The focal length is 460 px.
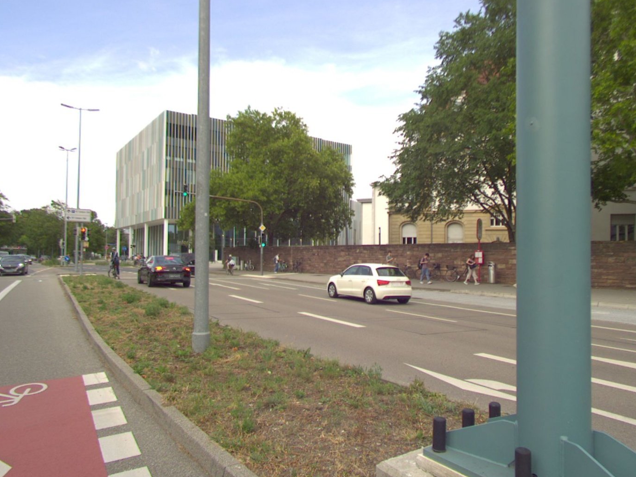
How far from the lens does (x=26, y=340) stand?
7.72 m

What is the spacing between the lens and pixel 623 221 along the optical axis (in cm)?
2931

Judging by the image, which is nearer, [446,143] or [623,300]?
[623,300]

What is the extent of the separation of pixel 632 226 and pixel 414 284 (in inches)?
939

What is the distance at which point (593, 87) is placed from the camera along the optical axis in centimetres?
202

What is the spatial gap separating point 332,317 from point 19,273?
31.3m

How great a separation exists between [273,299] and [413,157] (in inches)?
500

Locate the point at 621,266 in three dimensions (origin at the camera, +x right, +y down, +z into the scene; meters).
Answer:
(14.06, 1.24, 21.28)

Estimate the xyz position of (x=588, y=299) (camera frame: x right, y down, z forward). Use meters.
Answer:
(10.17, 2.21, 17.28)

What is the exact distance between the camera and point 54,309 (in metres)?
12.2

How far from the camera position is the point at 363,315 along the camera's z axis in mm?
12777

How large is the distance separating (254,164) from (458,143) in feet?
77.7

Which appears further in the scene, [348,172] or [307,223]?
[307,223]

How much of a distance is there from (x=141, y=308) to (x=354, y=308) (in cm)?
639

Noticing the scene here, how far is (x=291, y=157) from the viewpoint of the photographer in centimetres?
4061

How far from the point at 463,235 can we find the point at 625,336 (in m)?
37.1

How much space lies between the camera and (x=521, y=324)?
38.4 ft

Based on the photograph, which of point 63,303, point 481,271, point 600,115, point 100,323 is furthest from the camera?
point 481,271

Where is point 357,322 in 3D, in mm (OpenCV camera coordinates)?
(987, 2017, 11445)

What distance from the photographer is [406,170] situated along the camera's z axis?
94.6ft

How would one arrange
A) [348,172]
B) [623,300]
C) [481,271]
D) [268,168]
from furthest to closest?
[348,172] > [268,168] > [481,271] > [623,300]

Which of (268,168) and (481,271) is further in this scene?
(268,168)

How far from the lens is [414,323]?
450 inches
